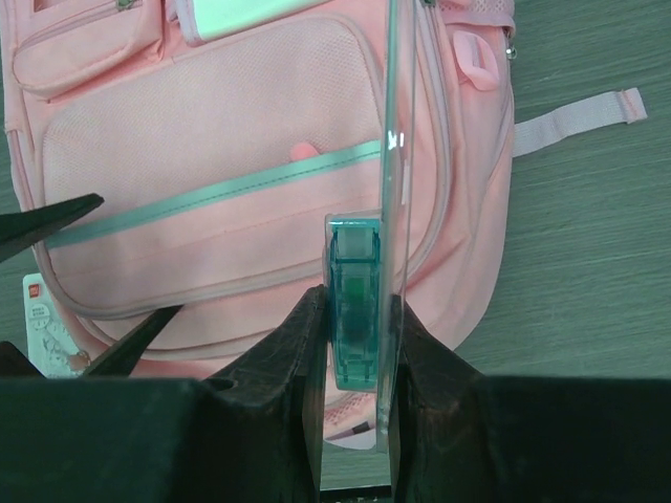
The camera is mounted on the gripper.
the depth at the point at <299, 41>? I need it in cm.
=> 25.6 cm.
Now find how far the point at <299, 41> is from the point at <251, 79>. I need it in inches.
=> Approximately 1.4 in.
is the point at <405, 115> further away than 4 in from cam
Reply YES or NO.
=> YES
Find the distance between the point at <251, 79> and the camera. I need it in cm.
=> The camera is 26.5 cm from the point at <251, 79>.
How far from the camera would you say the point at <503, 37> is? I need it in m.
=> That's 0.276 m.
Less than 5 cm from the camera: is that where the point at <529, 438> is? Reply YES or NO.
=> YES
